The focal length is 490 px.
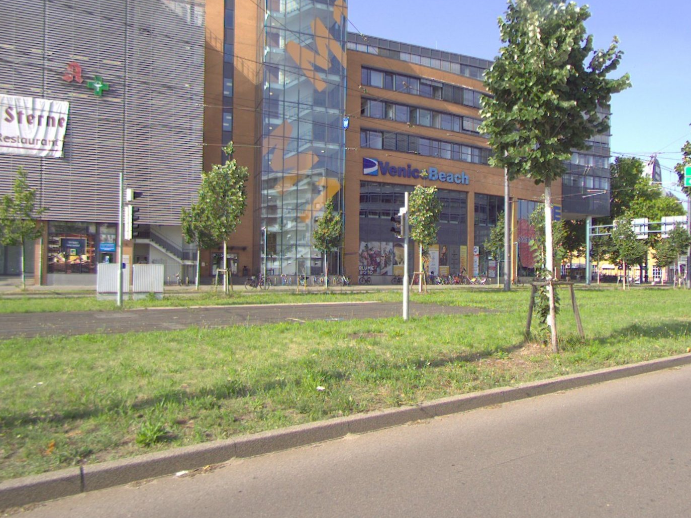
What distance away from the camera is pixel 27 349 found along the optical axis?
816 centimetres

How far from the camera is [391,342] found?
28.6 feet

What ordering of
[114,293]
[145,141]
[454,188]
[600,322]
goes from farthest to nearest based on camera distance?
[454,188] > [145,141] > [114,293] > [600,322]

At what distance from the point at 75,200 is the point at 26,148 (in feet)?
15.0

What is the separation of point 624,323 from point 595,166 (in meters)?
72.3

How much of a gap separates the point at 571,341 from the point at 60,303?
1631 cm

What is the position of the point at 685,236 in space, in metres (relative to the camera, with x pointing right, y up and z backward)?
(31.68, 2.01, -45.75)

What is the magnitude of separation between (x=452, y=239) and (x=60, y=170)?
39359 mm

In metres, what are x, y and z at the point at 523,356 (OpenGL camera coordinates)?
(2.66, -1.40, -7.35)

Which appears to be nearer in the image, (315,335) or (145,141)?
(315,335)

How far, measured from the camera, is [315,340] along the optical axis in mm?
9238

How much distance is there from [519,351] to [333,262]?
41.0 metres

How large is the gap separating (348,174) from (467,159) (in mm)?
15825

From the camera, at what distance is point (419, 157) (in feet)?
179

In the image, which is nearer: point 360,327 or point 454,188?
point 360,327

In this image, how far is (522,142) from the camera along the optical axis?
774 centimetres

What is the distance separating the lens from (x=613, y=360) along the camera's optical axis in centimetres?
702

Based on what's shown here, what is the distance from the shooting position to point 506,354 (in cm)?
745

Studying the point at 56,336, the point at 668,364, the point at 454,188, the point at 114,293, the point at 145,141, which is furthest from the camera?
the point at 454,188

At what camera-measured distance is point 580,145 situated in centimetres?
846

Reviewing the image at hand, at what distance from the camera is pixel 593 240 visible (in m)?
61.3

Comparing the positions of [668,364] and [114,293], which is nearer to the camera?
[668,364]

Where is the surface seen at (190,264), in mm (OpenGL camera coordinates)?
(-13394, -461, -42960)
